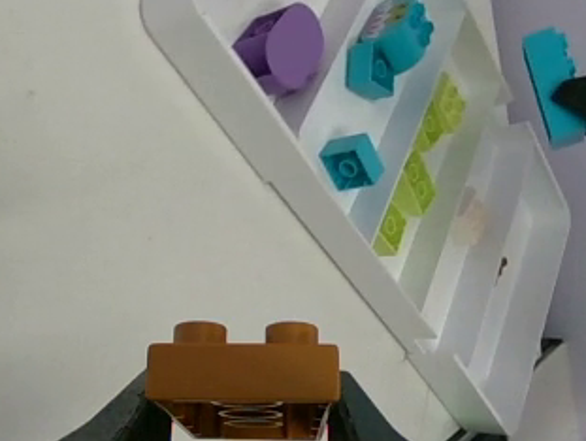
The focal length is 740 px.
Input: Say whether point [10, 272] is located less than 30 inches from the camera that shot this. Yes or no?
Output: yes
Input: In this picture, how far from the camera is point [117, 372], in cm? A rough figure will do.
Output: Somewhere near 37 centimeters.
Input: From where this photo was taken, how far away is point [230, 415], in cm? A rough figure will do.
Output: 14 centimeters from the camera.
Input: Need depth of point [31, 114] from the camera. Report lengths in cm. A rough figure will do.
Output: 35 centimeters from the camera.
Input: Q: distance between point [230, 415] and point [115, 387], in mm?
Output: Around 254 millimeters.
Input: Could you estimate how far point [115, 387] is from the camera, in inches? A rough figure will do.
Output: I'd say 15 inches.
